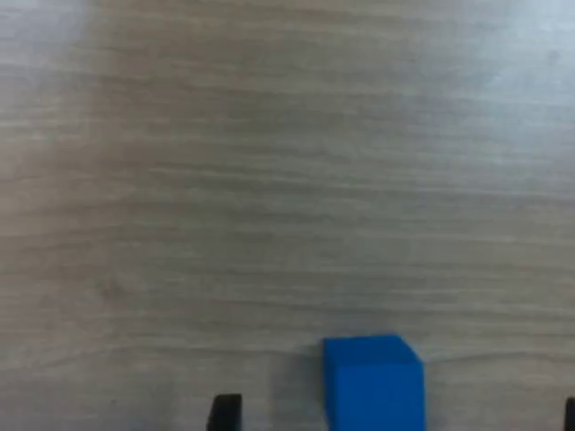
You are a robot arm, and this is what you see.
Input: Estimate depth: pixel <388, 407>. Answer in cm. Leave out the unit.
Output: 15.3
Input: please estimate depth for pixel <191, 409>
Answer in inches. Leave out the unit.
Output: 6.9
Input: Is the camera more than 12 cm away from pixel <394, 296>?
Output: yes
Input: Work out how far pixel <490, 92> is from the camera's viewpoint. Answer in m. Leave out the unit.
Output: 0.176
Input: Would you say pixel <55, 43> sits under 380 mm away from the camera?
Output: yes
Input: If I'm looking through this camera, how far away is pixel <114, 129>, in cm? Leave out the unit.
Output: 16.5
